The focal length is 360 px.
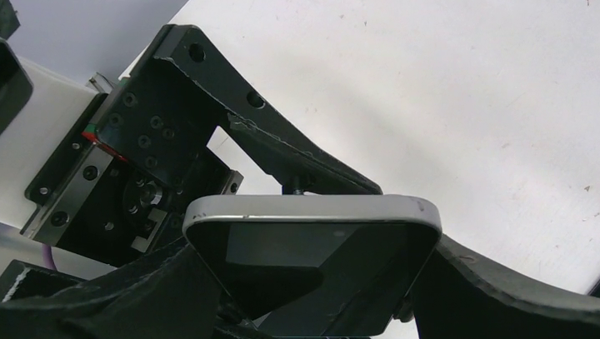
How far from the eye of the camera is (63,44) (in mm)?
591

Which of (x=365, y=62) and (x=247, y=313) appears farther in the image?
(x=365, y=62)

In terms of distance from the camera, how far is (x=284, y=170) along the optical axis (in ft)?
0.612

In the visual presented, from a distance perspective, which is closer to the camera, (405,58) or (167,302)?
(167,302)

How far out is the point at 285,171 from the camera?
0.612ft

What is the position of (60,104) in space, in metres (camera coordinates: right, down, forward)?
(-0.091, -0.025, 0.139)

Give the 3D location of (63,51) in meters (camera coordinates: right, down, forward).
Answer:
(-0.382, -0.191, 0.595)

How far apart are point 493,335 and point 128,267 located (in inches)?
3.40

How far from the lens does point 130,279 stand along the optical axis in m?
0.083

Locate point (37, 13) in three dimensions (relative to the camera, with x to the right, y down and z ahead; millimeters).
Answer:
(-393, -232, 554)

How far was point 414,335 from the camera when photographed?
319mm

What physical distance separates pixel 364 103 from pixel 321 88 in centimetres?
6.2

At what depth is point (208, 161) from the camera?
0.610 ft

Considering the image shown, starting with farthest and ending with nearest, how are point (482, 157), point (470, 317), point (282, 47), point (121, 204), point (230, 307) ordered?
point (282, 47) → point (482, 157) → point (121, 204) → point (230, 307) → point (470, 317)

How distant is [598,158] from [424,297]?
310mm

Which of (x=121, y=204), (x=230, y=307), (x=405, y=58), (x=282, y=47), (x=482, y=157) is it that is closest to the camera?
(x=230, y=307)

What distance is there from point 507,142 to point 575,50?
123 millimetres

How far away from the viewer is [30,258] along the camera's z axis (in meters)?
0.540

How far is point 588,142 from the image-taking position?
32.0 centimetres

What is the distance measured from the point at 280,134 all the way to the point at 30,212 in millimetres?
103

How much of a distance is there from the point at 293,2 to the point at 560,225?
1.413 ft

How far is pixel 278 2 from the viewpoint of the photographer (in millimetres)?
524

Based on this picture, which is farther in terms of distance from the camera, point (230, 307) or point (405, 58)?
point (405, 58)
